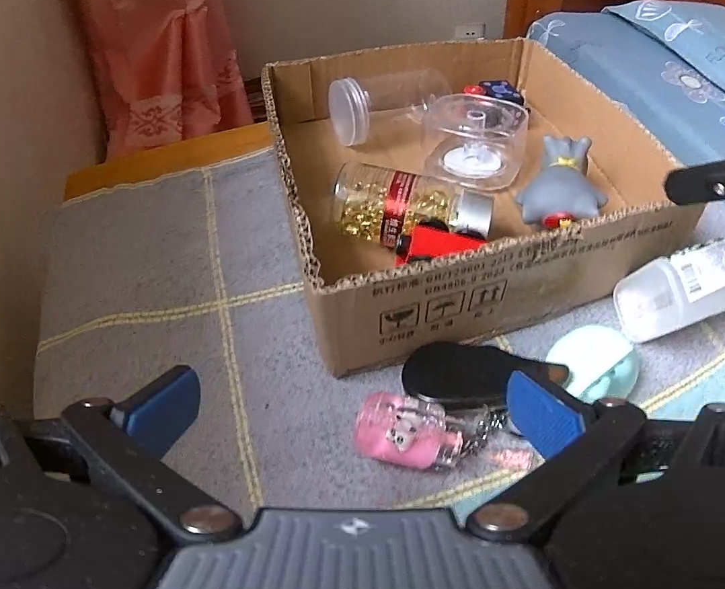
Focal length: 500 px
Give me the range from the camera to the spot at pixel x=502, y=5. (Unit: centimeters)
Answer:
about 109.7 cm
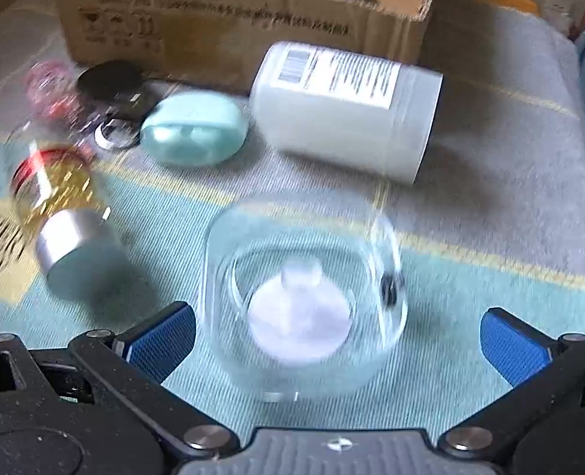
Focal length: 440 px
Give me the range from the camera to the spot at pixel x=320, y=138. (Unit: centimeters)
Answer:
about 20.1 cm
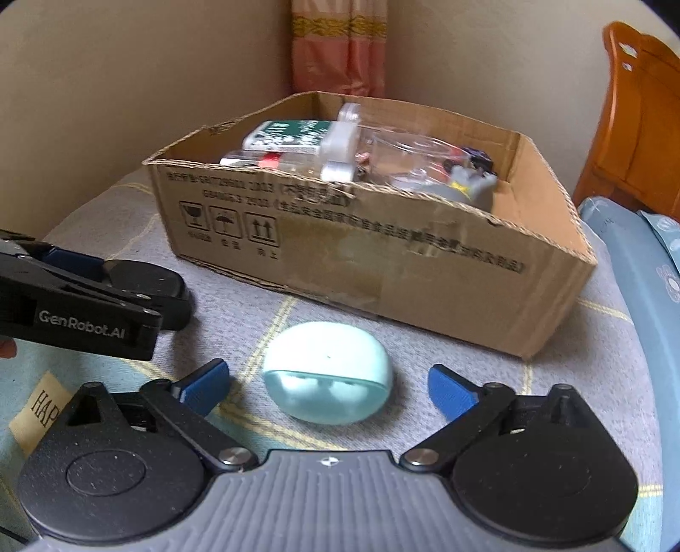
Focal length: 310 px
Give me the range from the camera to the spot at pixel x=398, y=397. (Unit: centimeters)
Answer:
about 14.5 cm
